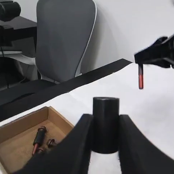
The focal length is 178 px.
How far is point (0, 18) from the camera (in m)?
0.919
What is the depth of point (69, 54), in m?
0.921
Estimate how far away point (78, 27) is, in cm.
86.4
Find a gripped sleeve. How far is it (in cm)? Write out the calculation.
Pixel: (105, 125)
Endpoints: (104, 153), (106, 97)
Apparent span = sqrt((106 - 104)^2 + (153 - 97)^2) = 56 px
True span: about 3.4 cm
Depth = focal length * true span / apparent span = 178 * 3.4 / 56 = 10.8 cm
